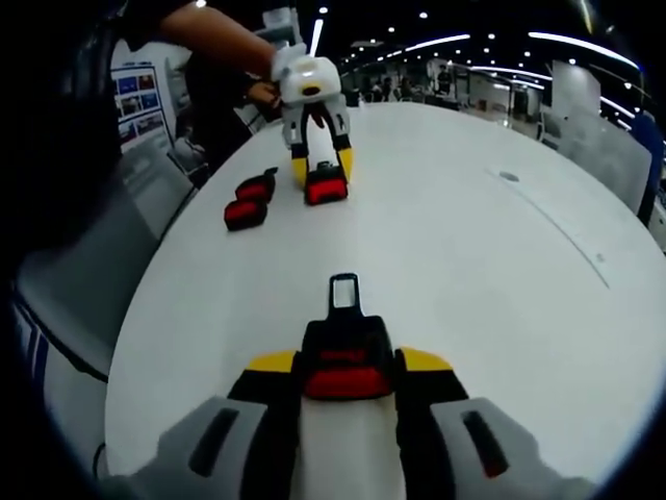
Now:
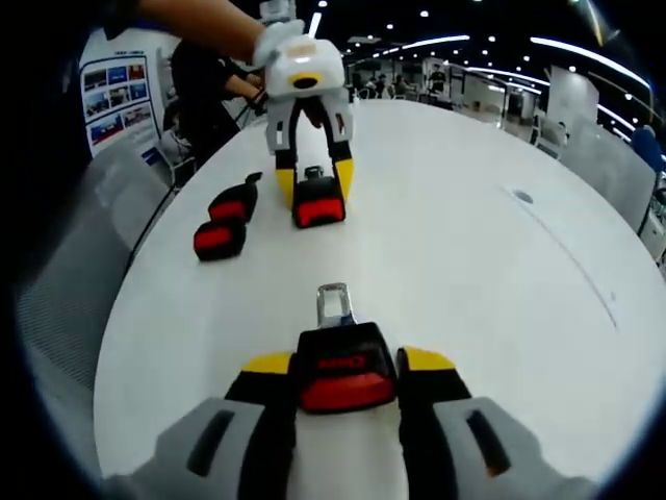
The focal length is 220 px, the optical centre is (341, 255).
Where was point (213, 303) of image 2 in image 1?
[240, 258]
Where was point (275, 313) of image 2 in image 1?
[291, 259]
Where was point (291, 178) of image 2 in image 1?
[304, 166]
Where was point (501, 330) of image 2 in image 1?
[479, 270]
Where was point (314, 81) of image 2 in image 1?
[318, 89]
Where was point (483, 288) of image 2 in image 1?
[462, 239]
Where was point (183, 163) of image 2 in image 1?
[197, 168]
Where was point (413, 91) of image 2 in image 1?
[419, 92]
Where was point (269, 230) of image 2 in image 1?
[285, 208]
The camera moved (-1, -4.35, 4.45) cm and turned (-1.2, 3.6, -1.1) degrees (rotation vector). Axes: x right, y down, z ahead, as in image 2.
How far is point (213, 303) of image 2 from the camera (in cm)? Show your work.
Match in image 1: (240, 258)
Lens distortion: too large to triangulate
Depth by eye ~ 15.9 cm
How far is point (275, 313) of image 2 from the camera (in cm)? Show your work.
Match in image 1: (291, 259)
Lens distortion: small
With the camera's turn undone = (291, 259) rotated by (1.2, -3.6, 1.1) degrees = (276, 253)
Disparity in y = 253 - 313 = -60 px
Pixels from centre = 253 - 255 = -2 px
Depth = (focal length * move down - pixels from centre * move ahead) / disparity = (220 * (-4.35) - (-2) * 4.45) / (-60) = (-957 - (-8.9)) / (-60) = -948.1 / (-60) = 15.8 cm
